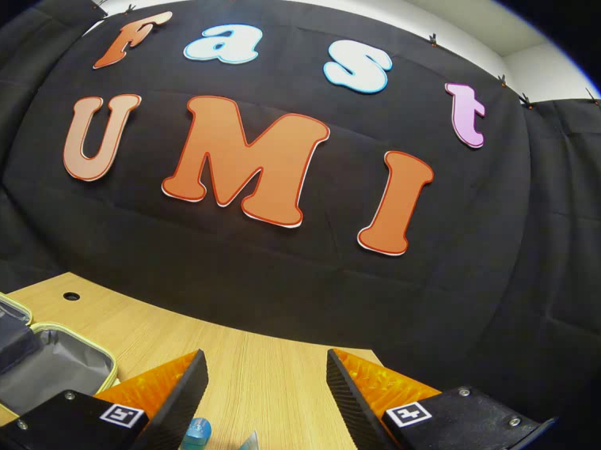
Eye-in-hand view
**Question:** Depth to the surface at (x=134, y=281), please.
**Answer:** 60.4 centimeters.

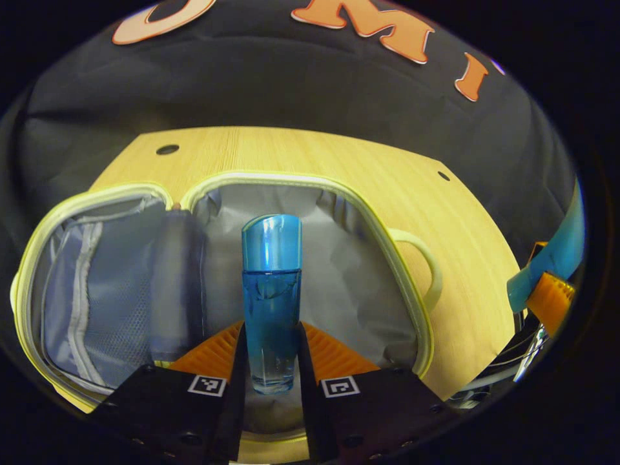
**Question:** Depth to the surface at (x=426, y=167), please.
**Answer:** 65.9 centimeters.

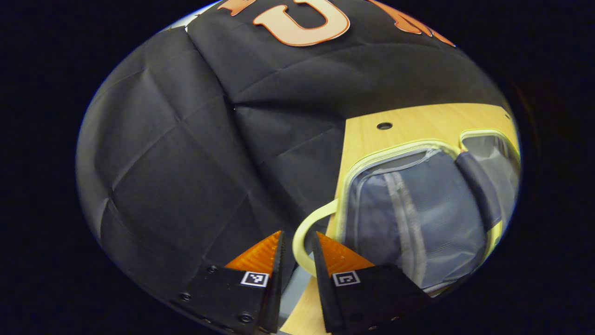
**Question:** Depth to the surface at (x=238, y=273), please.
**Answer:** 6.2 centimeters.

